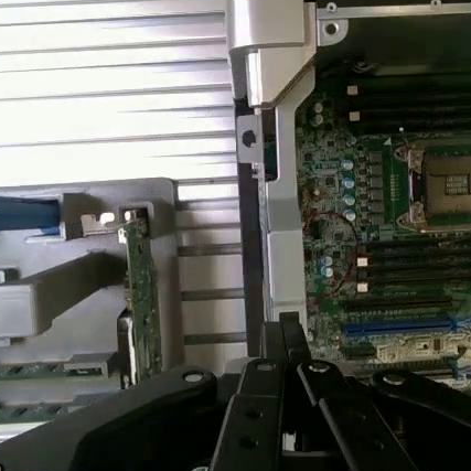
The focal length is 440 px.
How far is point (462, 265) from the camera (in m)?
0.358
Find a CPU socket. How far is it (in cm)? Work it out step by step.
Pixel: (456, 191)
Endpoints: (451, 140), (454, 231)
Size in the image = √((454 - 451)² + (231 - 140)²) = 91 px
Actual size ≈ 7.5 cm
Depth = focal length · actual size / size in the image = 440 · 7.5 / 91 = 36.3 cm
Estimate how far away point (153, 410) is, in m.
0.092
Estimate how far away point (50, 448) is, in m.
0.077
